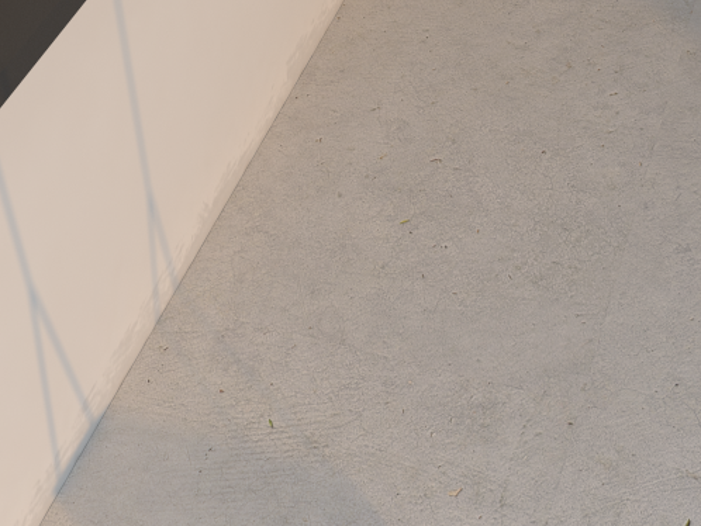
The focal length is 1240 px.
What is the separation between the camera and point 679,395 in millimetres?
1909

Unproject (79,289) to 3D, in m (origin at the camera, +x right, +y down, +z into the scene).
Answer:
(-0.38, 0.04, 1.71)

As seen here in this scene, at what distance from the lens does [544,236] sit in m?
2.15

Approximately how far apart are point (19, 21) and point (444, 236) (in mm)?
1054

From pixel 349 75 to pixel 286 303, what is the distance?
0.62 meters

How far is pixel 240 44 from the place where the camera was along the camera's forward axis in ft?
6.94

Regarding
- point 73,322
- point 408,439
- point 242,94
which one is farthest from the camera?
point 242,94

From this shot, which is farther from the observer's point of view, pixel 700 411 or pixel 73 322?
pixel 700 411

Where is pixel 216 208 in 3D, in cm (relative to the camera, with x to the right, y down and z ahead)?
(-24, -9, 218)

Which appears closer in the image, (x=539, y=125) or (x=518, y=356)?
(x=518, y=356)

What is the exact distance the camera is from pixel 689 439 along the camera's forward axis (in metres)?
1.85

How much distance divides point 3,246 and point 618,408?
95 centimetres

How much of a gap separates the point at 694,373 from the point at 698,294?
168mm

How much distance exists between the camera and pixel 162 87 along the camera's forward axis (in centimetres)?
184

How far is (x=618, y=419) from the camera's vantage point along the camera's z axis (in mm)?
1878

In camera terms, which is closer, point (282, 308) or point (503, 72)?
point (282, 308)

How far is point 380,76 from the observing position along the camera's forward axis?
2473mm

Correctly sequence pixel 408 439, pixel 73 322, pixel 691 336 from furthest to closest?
pixel 691 336 → pixel 408 439 → pixel 73 322

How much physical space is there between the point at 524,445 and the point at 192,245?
0.65m

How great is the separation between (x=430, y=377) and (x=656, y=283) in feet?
1.38

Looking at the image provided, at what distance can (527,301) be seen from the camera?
2.05 m

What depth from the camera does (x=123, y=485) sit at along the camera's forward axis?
1788 mm

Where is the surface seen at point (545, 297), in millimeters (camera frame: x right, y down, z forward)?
(312, 58, 2054)
